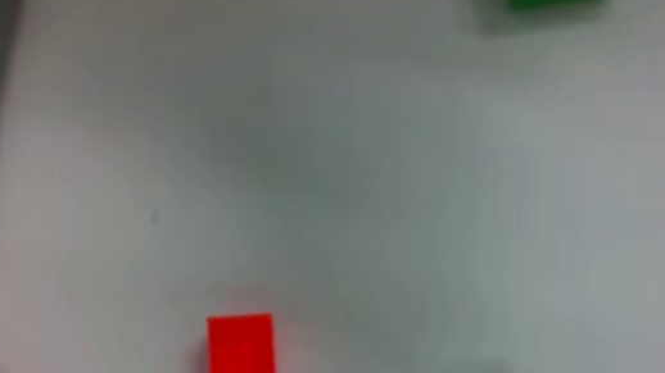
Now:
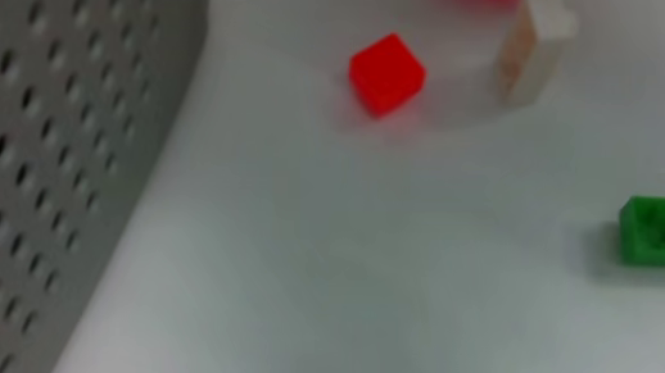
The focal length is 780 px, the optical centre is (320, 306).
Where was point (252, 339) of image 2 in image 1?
[157, 168]
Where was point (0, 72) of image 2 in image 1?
out of view
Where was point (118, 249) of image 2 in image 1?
out of view
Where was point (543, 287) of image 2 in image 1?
[436, 53]
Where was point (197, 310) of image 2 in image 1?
[94, 152]
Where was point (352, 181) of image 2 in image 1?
out of view
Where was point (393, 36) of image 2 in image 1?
out of view
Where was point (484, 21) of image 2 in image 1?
out of view
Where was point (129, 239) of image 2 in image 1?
[7, 94]
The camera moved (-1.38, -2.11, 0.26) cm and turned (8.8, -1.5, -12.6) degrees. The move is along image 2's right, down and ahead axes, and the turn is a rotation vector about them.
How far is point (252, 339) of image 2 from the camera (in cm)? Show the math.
Match in image 1: (157, 168)
Lens distortion: small
With the camera's turn undone = (157, 168) rotated by (-8.8, 1.5, 12.6) degrees = (201, 260)
Shift in y = 260 - 339 = -79 px
Pixels from centre = 260 - 306 = -46 px
Depth = (focal length · move down - pixels from centre · move ahead) / shift = (780 · (-2.11) - (-46) · 0.26) / (-79) = (-1645.8 - (-11.96)) / (-79) = -1633.84 / (-79) = 20.7 cm
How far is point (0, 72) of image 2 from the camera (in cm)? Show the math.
Match in image 1: out of view, so can't triangulate
Depth by eye ≈ 12.5 cm
